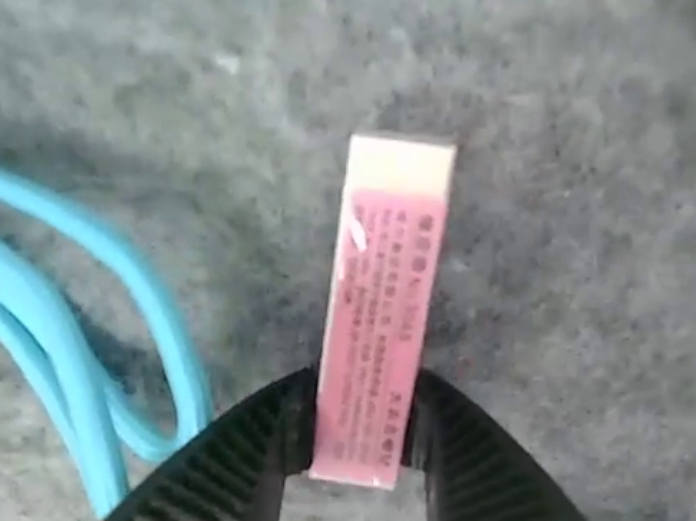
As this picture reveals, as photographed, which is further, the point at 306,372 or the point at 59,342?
the point at 306,372

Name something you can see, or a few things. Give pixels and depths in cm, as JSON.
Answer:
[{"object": "pink eraser", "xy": [381, 327], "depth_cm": 10.6}]

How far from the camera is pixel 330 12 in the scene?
107 mm

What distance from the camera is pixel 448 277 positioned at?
0.116 meters

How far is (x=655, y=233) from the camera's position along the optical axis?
0.110 m

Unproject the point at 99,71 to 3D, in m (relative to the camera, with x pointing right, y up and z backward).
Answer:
(-0.041, 0.031, -0.112)

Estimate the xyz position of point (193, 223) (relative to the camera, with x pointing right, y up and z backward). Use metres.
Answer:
(-0.028, 0.007, -0.118)

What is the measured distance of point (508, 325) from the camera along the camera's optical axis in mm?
117

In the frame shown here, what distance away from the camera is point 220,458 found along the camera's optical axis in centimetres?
10.0

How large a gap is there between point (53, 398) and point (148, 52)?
6.5cm

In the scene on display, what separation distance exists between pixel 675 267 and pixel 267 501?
0.080m

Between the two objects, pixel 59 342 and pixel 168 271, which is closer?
pixel 59 342

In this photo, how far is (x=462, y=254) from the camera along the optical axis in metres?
0.115

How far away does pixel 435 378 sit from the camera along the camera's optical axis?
12.0cm

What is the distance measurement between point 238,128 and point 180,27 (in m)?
0.018

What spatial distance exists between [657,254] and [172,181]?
86 mm

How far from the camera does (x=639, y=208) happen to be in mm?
110
